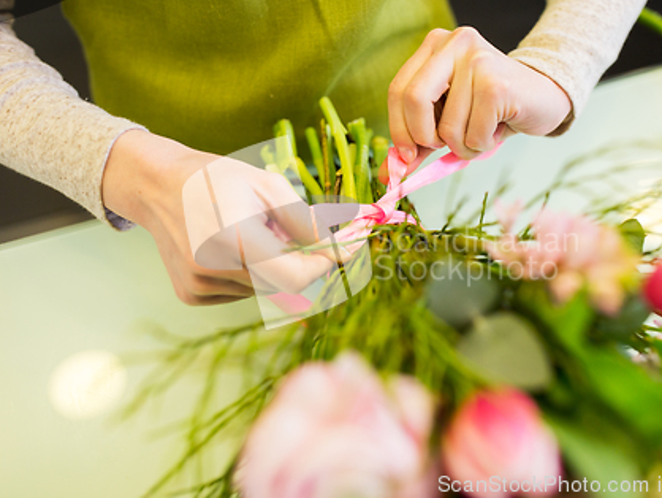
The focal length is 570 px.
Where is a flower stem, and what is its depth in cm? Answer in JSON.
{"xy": [341, 148], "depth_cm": 31.6}
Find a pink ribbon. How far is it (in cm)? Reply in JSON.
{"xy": [399, 192], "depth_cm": 27.9}
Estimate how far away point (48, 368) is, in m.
0.306
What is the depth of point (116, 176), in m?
0.265
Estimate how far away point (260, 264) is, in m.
0.224
